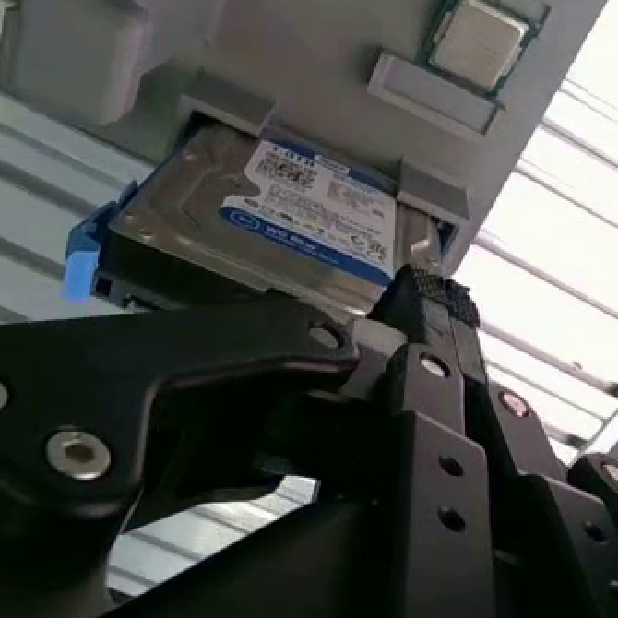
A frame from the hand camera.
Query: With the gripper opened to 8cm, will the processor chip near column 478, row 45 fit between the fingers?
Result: yes
